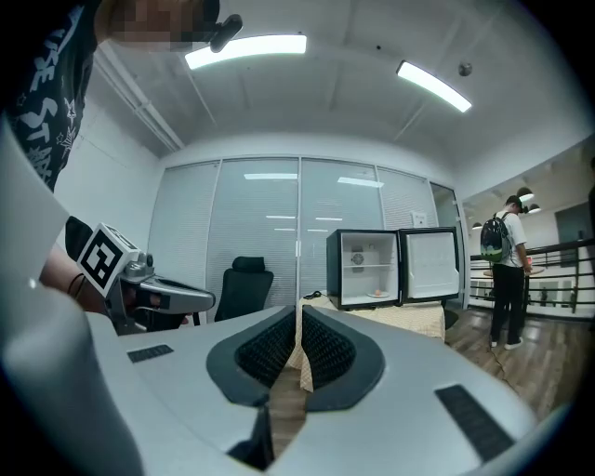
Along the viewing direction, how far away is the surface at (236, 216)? 158 cm
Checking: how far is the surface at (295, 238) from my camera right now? 158 cm
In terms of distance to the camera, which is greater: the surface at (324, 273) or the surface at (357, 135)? the surface at (357, 135)
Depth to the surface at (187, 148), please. 178 cm
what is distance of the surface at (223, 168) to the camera 170 cm
